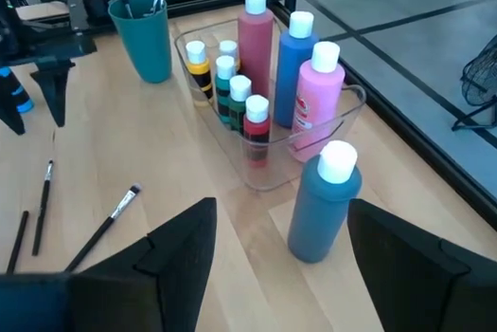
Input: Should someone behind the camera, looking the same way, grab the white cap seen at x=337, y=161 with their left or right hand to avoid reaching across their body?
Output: right
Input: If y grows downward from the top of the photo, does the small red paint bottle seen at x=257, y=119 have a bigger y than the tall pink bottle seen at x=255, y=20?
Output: yes
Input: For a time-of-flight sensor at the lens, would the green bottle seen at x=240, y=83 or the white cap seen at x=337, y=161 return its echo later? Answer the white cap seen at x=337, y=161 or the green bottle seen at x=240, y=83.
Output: the green bottle
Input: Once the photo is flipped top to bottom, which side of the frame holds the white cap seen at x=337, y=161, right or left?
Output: right
